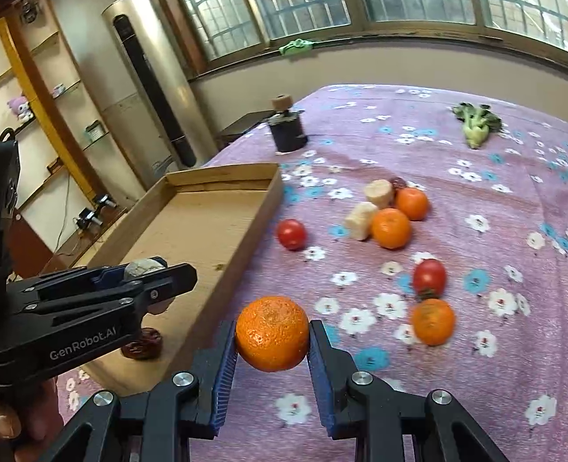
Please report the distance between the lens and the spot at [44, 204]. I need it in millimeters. 1415
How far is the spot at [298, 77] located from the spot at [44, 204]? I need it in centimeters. 194.9
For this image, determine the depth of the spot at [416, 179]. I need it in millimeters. 291
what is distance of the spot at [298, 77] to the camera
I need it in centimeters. 141.0
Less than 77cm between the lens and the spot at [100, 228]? No
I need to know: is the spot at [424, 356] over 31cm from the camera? No
